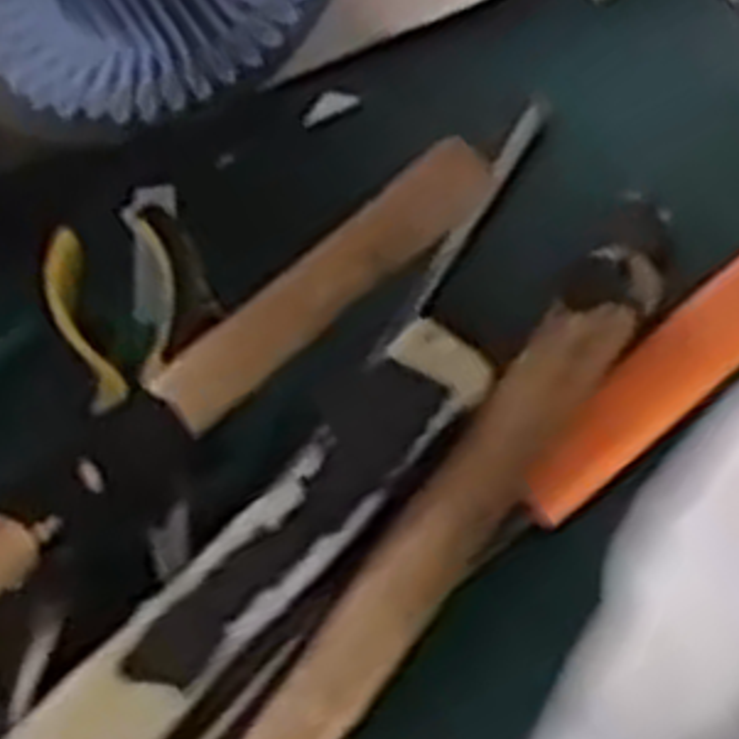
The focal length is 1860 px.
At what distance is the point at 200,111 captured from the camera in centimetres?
70.7

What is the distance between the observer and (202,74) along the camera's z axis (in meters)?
0.698

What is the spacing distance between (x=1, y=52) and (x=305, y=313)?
158mm

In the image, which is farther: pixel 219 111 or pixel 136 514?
pixel 219 111

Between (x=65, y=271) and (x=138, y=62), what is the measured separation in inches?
3.92

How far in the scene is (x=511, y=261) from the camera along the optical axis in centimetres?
66.3

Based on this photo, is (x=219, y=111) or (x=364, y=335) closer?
(x=364, y=335)

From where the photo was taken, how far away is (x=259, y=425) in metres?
0.582

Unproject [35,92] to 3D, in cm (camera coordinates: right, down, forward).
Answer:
(-12.0, -10.0, 66.5)

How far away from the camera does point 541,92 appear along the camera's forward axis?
0.666m

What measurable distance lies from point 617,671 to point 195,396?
29.2 centimetres

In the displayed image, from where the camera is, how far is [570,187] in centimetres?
66.6

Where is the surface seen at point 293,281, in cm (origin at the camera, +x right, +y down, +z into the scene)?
(-2.4, -2.8, 57.9)

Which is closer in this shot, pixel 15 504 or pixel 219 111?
pixel 15 504

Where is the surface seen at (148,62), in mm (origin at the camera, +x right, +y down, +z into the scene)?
(-82, -114, 687)

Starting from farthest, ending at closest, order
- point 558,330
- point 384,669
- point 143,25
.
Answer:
point 143,25 > point 558,330 > point 384,669

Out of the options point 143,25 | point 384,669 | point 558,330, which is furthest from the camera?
point 143,25

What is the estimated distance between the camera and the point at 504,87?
68.4cm

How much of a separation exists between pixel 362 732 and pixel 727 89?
0.300 m

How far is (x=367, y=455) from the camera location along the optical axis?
53.3cm

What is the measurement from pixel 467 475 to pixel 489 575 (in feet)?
0.097

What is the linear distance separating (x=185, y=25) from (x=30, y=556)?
22.6 centimetres

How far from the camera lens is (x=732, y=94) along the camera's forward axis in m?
0.682
